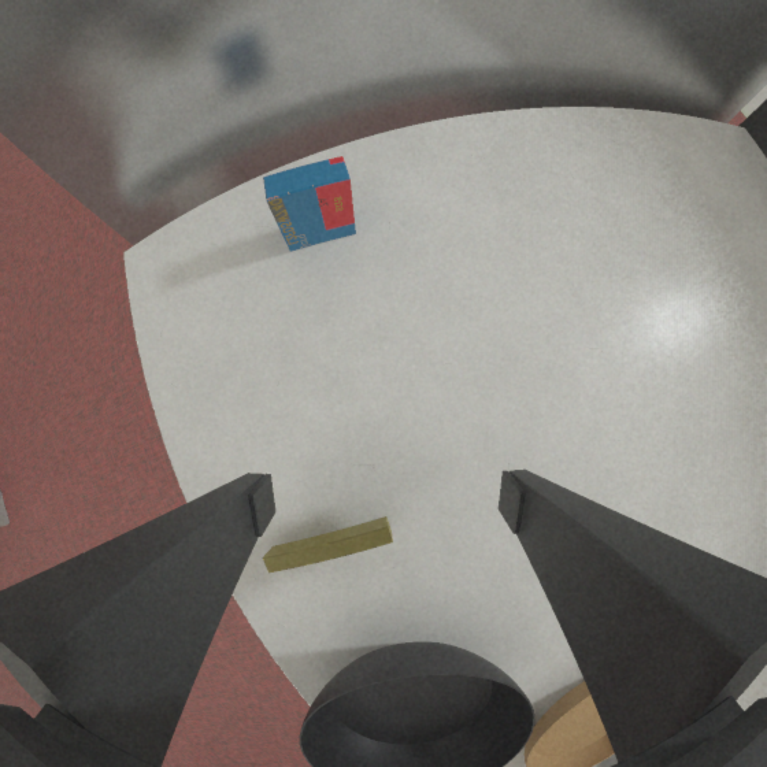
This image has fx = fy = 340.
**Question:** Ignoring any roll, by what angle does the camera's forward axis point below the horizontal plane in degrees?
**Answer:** 83 degrees

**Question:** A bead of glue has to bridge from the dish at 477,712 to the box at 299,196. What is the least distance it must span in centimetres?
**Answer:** 22.3 centimeters

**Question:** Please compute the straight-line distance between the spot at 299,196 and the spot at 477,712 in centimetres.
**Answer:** 32.2 centimeters

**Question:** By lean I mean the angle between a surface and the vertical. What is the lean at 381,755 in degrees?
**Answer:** 22 degrees

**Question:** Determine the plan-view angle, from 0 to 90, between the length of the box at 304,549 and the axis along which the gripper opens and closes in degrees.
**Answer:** 17 degrees

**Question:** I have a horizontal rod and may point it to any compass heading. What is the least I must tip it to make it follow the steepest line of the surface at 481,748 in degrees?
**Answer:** 75 degrees

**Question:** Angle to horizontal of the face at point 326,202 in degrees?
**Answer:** 90 degrees

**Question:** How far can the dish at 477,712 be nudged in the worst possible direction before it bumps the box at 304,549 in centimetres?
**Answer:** 6.1 centimeters

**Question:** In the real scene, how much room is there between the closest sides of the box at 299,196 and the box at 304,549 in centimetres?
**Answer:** 15.5 centimeters

